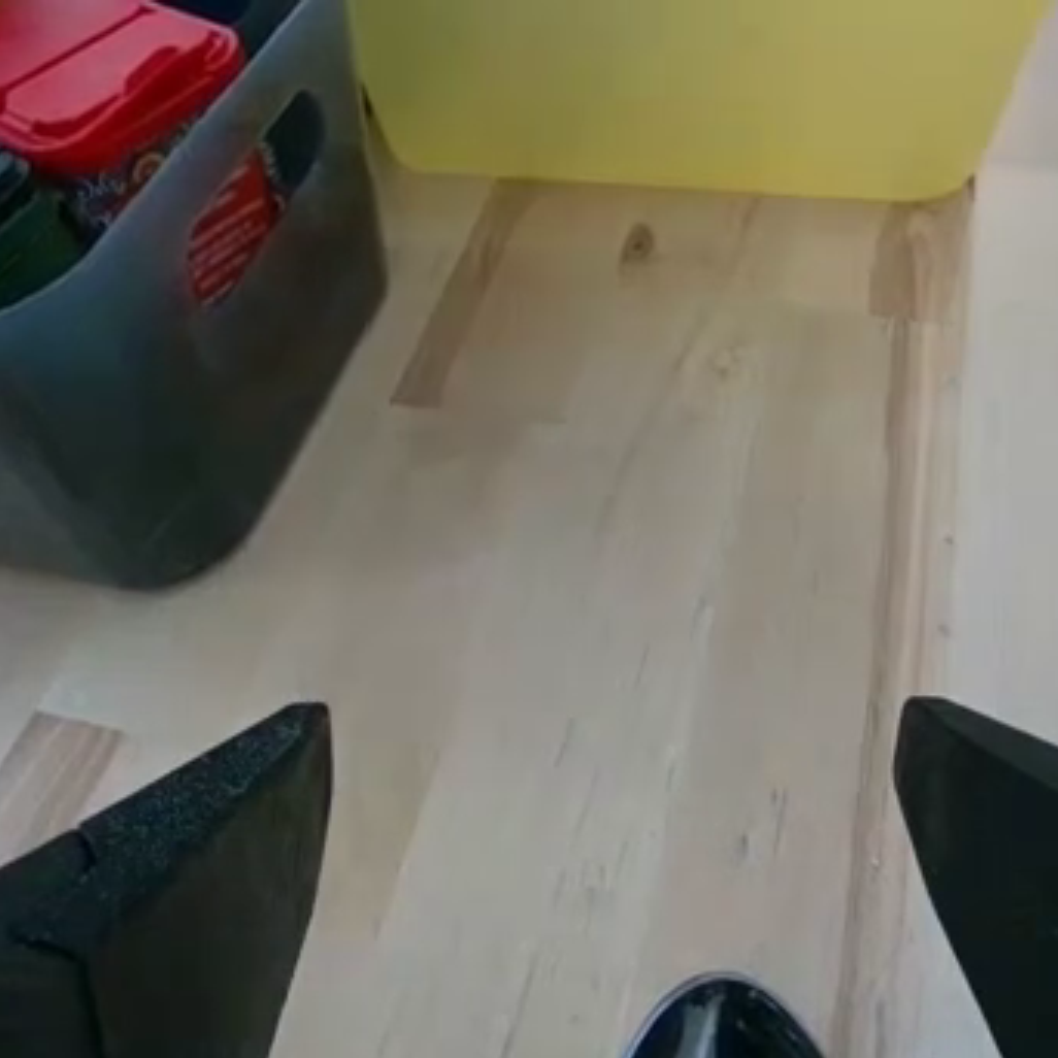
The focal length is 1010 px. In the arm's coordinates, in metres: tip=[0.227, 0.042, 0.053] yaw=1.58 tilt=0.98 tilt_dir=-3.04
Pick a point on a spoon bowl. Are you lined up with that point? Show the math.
Spoon bowl: at (728, 1050)
Going straight down, the gripper lands at: (646, 928)
Gap right in the picture: about 0.011 m
Gap up in the picture: about -0.023 m
Picture right, in the arm's axes = (cos(yaw), sin(yaw)) = (cos(1.58), sin(1.58)) = (-0.009, 1.000)
Picture up, in the arm's axes = (-sin(yaw), cos(yaw)) = (-1.000, -0.009)
Move = gap right * picture right + gap up * picture up = 0.011 * (-0.009, 1.000) + (-0.023) * (-1.000, -0.009) = (0.023, 0.011) m
Goal = tip + move = (0.227, 0.042) + (0.023, 0.011) = (0.250, 0.053) m
Distance to move = sqrt(0.023^2 + 0.011^2) = 0.025 m
Lined up (within 0.02 m)? 0.025 >= 0.02, so no
